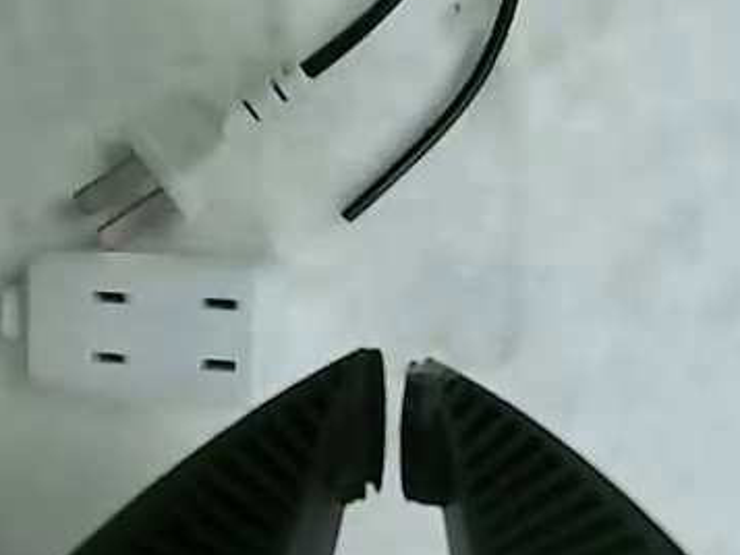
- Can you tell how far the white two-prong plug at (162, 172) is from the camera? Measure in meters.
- 0.198 m
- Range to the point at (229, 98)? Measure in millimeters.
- 195 mm
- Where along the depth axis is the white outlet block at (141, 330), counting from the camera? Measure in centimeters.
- 20.1 cm
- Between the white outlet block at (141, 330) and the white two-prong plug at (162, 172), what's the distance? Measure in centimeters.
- 3.3 cm
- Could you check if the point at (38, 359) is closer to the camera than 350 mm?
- Yes
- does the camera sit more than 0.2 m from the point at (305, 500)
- No
